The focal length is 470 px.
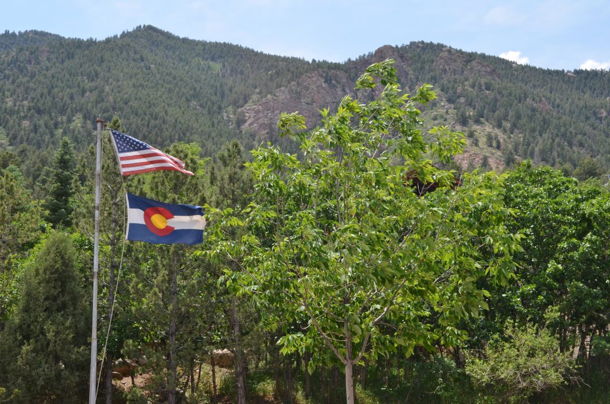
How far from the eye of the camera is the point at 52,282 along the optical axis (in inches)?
674

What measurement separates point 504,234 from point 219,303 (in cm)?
1212

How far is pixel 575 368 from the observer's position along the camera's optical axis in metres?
18.9

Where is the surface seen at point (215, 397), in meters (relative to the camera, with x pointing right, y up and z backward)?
(-3.84, -8.44, -20.41)

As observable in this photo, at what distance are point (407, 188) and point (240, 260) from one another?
799 cm

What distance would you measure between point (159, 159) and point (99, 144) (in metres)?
1.19

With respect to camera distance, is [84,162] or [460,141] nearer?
[460,141]

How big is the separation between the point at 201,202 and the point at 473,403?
43.2 ft

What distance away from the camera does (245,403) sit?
62.2 feet

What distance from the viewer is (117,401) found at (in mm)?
20703

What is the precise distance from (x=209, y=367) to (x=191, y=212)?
18.5 m

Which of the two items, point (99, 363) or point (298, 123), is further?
point (99, 363)

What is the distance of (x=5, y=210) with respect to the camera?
19531 millimetres

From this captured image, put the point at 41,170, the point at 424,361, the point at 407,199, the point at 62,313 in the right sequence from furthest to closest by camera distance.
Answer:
the point at 41,170
the point at 424,361
the point at 62,313
the point at 407,199

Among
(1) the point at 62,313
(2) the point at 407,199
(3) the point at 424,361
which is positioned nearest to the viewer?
(2) the point at 407,199

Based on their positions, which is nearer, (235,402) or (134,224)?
(134,224)

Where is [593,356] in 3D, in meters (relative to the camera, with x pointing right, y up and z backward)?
(13.34, -7.13, -21.92)

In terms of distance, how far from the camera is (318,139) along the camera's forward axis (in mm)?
8586

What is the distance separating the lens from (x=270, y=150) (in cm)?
843

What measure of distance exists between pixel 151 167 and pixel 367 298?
5.17m

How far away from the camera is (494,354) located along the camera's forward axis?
56.5ft

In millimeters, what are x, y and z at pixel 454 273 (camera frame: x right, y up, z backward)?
(2661, -1280, -8438)

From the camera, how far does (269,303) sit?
8.74 m
